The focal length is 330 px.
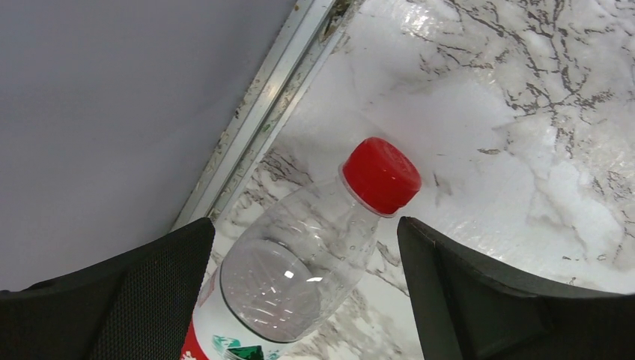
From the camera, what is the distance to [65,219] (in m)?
0.164

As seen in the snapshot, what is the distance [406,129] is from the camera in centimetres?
16.2

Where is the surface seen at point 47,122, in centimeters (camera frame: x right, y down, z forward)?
(-9.9, -2.2, 11.7)

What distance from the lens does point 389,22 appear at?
0.488ft

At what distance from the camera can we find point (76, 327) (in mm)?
66

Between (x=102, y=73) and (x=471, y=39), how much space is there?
150 mm

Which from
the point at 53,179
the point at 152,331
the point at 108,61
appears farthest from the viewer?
the point at 53,179

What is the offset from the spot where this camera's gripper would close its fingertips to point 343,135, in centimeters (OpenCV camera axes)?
(1.9, -4.4, 2.5)

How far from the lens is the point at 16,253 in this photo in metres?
0.154

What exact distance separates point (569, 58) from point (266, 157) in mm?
152

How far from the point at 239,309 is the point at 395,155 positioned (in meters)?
0.102

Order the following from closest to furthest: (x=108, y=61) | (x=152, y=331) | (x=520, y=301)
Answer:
(x=520, y=301), (x=152, y=331), (x=108, y=61)

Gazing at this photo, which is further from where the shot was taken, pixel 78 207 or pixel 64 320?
pixel 78 207

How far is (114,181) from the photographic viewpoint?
0.174 metres

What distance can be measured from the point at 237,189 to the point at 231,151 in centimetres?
2.7

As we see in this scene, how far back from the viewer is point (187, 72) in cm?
16.0

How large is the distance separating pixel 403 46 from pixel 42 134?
0.498 ft

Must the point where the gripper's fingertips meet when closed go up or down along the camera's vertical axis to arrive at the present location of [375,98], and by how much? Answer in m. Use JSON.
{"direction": "up", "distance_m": 0.061}

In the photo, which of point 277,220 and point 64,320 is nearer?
point 64,320

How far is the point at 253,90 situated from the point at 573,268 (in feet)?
0.712

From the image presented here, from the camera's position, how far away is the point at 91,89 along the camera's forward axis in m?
0.121

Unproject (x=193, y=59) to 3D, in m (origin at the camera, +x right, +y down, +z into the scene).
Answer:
(-0.061, -0.060, 0.156)

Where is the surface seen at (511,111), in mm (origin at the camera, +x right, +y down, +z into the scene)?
(86, -33, 145)

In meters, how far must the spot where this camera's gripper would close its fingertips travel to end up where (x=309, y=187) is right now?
0.029

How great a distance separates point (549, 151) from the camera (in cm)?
14.6

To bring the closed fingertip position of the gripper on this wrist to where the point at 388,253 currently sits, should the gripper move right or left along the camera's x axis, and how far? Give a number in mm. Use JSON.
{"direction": "right", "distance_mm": 47}
